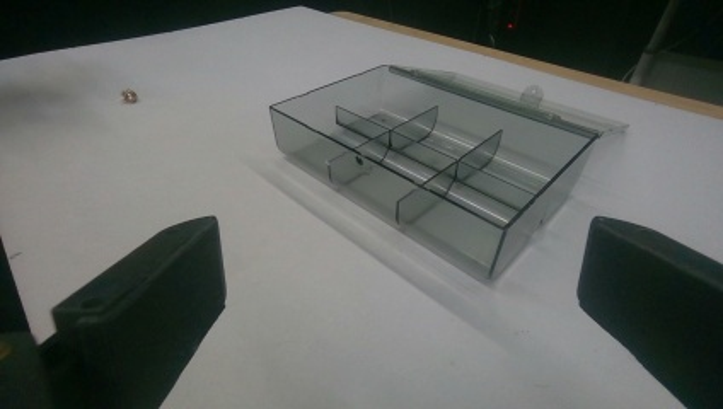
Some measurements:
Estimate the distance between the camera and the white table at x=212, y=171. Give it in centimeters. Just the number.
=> 27.7
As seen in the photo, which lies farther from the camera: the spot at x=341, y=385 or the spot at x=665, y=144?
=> spot at x=665, y=144
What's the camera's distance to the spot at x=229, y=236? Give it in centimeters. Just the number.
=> 22.3
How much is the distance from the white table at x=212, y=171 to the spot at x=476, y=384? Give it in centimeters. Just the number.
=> 22.4
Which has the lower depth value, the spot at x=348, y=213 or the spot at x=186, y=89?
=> spot at x=348, y=213
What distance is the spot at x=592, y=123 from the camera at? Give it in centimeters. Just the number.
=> 32.8
